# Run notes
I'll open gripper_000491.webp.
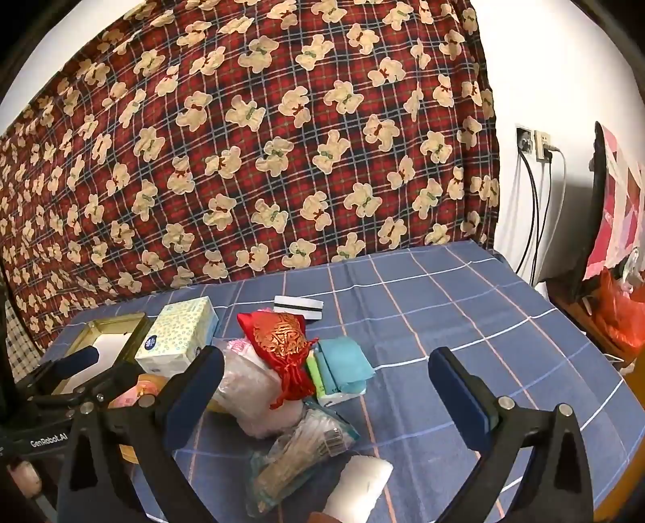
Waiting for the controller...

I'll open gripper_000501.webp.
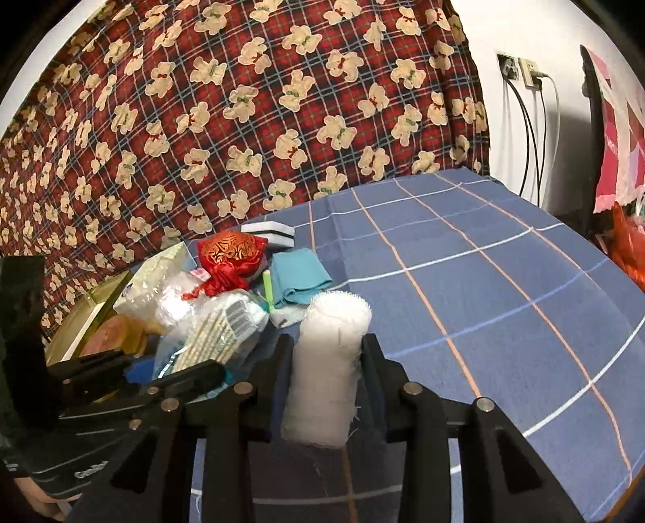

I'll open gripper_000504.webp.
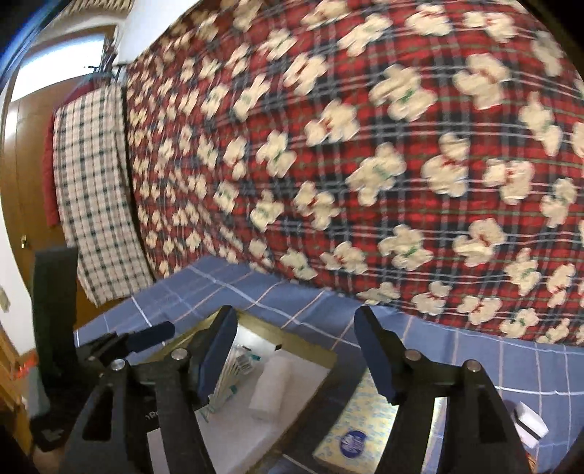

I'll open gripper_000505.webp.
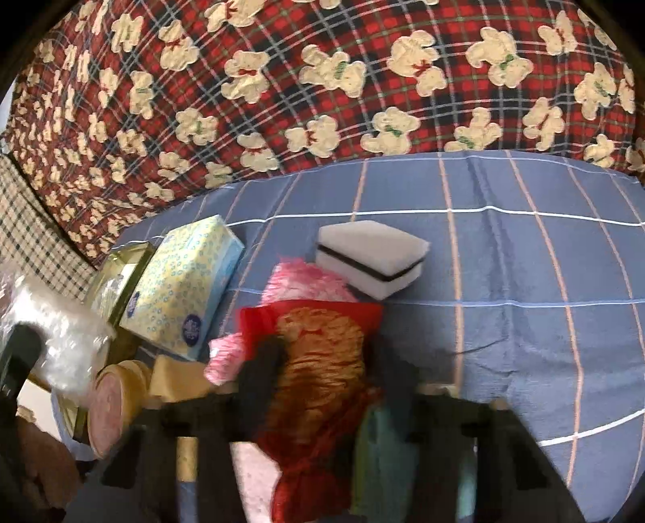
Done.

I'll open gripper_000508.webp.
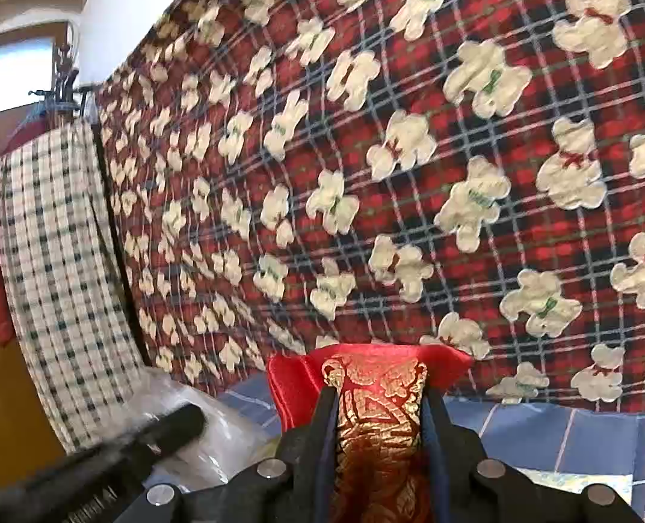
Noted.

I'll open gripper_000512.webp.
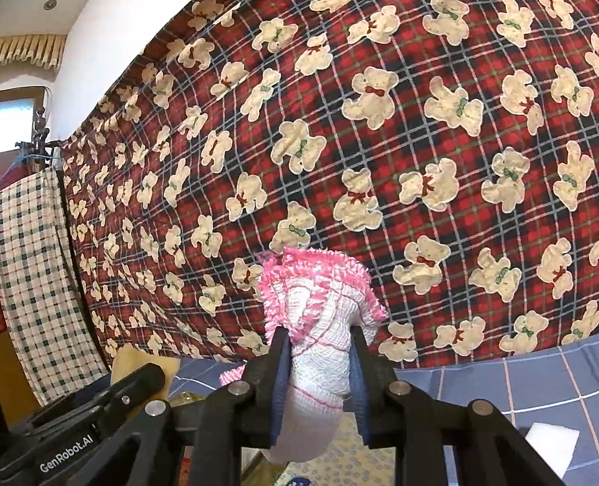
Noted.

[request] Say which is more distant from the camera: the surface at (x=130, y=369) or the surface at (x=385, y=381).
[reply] The surface at (x=130, y=369)
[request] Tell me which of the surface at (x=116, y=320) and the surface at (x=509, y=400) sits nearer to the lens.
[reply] The surface at (x=509, y=400)
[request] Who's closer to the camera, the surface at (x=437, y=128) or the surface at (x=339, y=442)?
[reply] The surface at (x=339, y=442)
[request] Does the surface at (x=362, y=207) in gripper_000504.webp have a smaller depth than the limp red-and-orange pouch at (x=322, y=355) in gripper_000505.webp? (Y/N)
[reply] N
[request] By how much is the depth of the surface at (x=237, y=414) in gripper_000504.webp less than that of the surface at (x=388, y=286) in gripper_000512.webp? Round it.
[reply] 13 cm
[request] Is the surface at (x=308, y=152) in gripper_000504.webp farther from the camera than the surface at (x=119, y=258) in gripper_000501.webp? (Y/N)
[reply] N
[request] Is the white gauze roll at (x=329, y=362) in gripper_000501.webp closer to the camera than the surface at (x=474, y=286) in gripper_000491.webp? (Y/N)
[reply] Y
